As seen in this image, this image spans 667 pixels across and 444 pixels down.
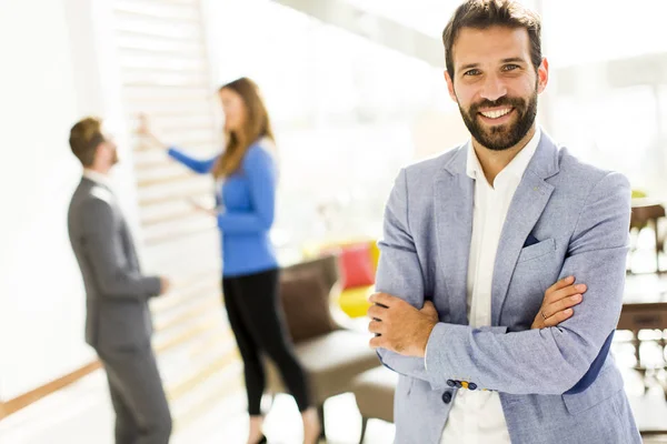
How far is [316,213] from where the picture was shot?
6.69 metres

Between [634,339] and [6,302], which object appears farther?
[634,339]

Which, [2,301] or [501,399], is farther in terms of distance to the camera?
[2,301]

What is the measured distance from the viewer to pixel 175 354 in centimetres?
424

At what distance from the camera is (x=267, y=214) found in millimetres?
3354

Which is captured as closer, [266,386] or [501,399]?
[501,399]

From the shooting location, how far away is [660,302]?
3061 millimetres

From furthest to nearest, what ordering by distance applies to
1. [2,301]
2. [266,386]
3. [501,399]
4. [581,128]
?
[581,128]
[266,386]
[2,301]
[501,399]

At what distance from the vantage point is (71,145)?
292 centimetres

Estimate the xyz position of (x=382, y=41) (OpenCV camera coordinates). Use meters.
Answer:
(0.43, -1.57, 6.09)

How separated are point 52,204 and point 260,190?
3.33 feet

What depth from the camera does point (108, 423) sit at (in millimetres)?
3703

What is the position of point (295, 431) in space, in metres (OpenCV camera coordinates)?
(-0.23, 1.25, 4.19)

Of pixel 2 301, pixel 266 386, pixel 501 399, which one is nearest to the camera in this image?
pixel 501 399

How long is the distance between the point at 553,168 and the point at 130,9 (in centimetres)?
298

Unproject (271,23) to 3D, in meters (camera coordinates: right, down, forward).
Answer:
(-0.54, -1.74, 6.14)

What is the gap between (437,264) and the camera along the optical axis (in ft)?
5.34

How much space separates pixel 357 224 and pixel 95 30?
3.61 metres

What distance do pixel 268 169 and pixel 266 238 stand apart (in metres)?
0.36

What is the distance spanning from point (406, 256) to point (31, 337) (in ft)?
7.32

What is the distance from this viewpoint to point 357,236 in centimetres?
649

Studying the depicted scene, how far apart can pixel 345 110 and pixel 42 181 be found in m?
3.56

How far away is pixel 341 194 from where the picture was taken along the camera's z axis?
261 inches
